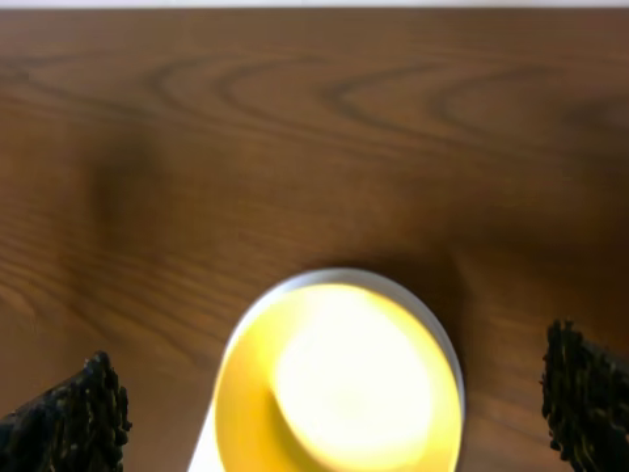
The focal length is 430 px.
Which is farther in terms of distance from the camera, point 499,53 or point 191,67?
point 191,67

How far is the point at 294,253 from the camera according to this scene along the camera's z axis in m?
0.326

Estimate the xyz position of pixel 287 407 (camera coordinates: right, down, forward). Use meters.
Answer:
(-0.015, 0.099, 0.246)

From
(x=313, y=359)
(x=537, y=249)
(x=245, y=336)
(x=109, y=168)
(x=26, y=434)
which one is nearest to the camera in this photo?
(x=26, y=434)

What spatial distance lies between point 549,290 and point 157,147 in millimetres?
346

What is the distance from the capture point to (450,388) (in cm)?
19.4

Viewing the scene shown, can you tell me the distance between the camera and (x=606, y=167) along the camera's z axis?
29.3cm

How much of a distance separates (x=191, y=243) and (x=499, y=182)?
244 mm

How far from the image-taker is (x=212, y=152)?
38.2 centimetres

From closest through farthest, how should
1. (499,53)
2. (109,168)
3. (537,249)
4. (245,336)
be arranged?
(245,336) < (537,249) < (499,53) < (109,168)

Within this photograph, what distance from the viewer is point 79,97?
45.5 cm

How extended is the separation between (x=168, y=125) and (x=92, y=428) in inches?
14.42

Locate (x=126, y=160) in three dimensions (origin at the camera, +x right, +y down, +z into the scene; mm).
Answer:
(-179, -72, 404)

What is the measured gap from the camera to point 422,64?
1.187 feet

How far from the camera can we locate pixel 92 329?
0.345m

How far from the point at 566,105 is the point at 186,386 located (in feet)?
1.150

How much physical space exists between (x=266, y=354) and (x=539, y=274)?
0.184 m

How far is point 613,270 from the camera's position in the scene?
0.268 metres

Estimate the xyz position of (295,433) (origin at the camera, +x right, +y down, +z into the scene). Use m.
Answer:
(-0.011, 0.112, 0.242)

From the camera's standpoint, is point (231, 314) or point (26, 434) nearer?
point (26, 434)

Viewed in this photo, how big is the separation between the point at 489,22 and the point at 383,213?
0.647ft

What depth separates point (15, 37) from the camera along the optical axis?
1.726 feet

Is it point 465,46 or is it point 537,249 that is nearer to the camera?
point 537,249
